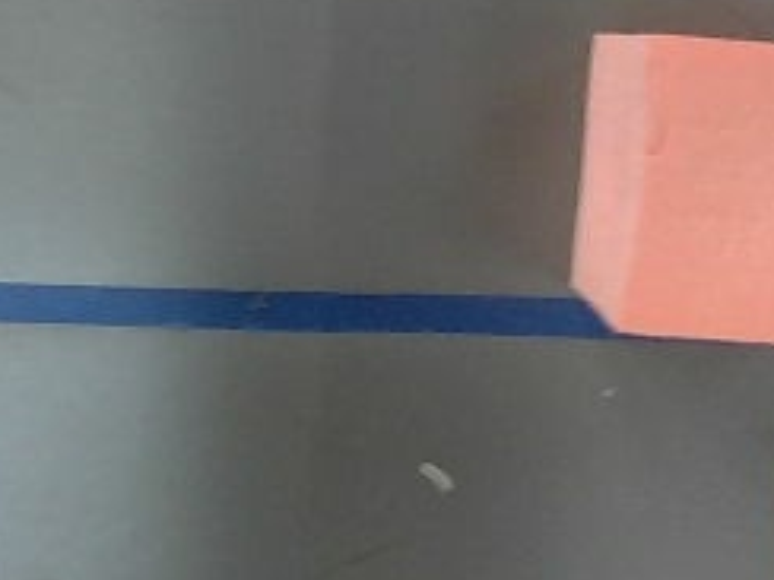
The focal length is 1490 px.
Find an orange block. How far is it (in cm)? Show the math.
Pixel: (750, 169)
Opposite edges: (737, 341), (761, 41)
Apparent span = sqrt((761 - 737)**2 + (341 - 41)**2) = 301 px
True span ~ 6.2 cm
Depth = focal length * true span / apparent span = 1490 * 6.2 / 301 = 30.7 cm
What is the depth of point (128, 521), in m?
0.376
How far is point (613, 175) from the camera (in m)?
0.333
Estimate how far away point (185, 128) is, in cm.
36.9
